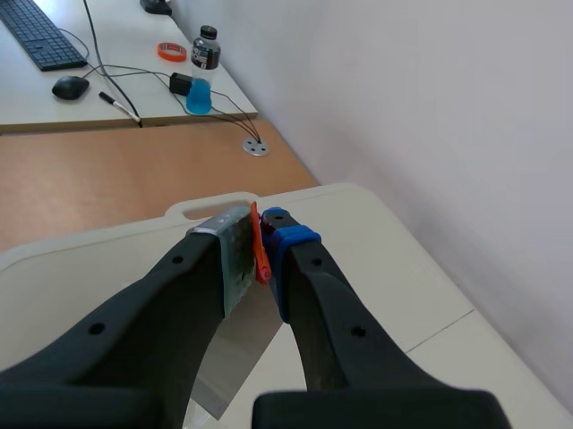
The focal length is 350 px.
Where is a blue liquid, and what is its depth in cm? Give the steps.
Location: (200, 94)
Endpoints: (198, 79), (198, 113)
Apparent span = 113 - 79 = 34 px
Actual span: about 9.1 cm
Depth = focal length * actual span / apparent span = 350 * 9.1 / 34 = 93.7 cm
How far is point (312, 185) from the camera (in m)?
0.92
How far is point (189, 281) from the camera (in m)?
0.09
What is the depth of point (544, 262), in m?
0.53
